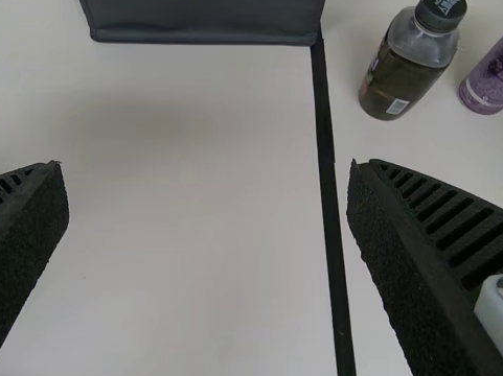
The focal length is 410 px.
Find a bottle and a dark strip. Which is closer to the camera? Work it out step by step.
Bottle: pixel (418, 46), depth: about 38.3 cm
Dark strip: pixel (321, 88), depth: about 51.7 cm
Compare the depths: 38.3 < 51.7
Closer to the camera: bottle
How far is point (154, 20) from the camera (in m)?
0.52
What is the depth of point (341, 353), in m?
0.39
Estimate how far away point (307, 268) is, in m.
0.42
